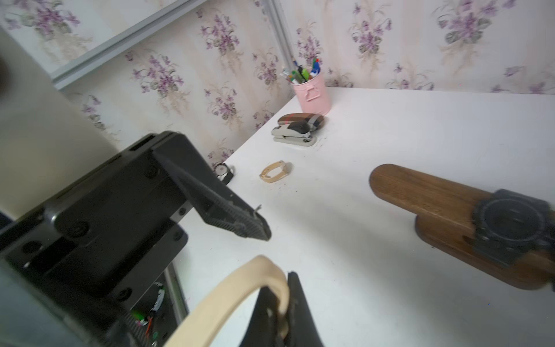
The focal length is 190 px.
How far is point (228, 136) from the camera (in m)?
0.743
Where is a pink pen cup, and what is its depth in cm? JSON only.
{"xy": [311, 92], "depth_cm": 55.3}
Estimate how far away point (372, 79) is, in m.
0.606
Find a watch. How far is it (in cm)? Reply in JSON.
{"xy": [228, 175], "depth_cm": 58.3}
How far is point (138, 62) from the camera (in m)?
0.523
